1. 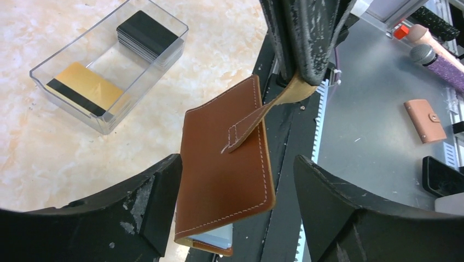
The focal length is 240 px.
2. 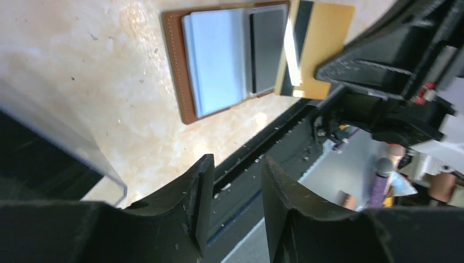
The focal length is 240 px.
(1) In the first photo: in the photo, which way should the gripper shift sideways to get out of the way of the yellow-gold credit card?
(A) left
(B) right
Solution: (B)
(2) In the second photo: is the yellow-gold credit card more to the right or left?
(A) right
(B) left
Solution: (A)
